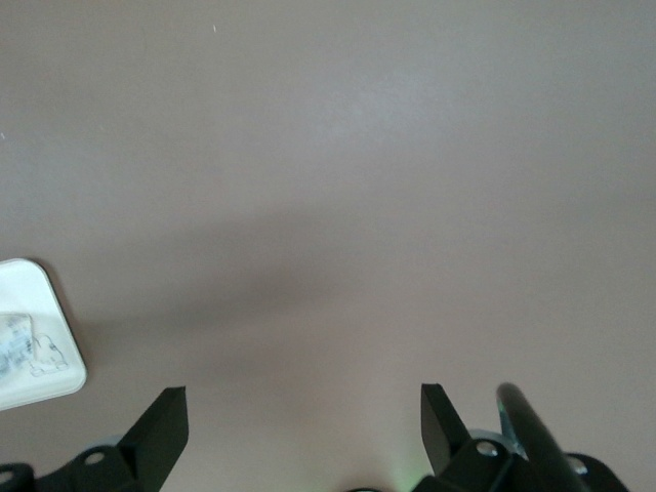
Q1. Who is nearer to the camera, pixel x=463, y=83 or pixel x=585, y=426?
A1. pixel x=463, y=83

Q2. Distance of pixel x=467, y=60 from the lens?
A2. 20.9 inches

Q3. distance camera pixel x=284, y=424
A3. 25.8 inches

